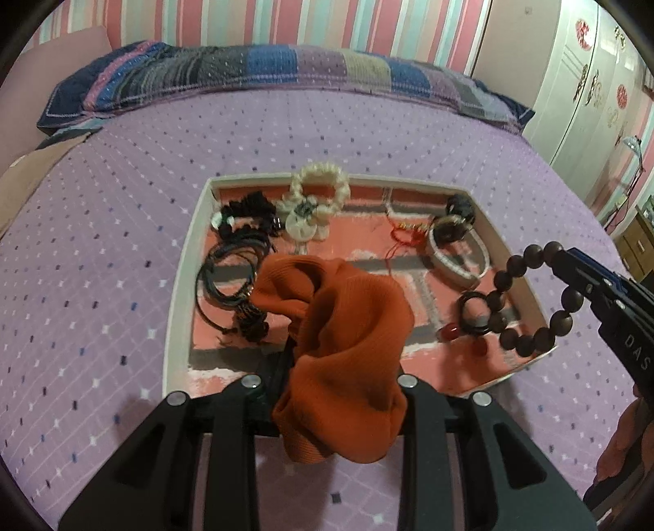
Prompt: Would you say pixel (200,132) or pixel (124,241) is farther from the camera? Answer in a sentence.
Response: The more distant is pixel (200,132).

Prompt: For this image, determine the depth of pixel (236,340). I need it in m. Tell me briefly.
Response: Roughly 0.176 m from the viewpoint.

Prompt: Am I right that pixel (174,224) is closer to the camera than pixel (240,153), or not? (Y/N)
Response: Y

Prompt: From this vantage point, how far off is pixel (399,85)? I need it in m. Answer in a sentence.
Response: That's 0.695 m.

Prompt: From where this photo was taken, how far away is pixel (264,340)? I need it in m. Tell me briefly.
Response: Roughly 0.180 m from the viewpoint.

